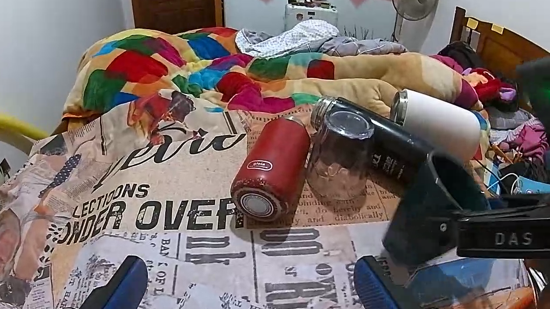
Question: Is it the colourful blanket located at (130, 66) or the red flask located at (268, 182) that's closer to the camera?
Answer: red flask

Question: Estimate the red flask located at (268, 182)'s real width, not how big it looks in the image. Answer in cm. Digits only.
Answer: 6.1

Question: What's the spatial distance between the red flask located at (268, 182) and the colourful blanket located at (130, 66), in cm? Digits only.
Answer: 61.1

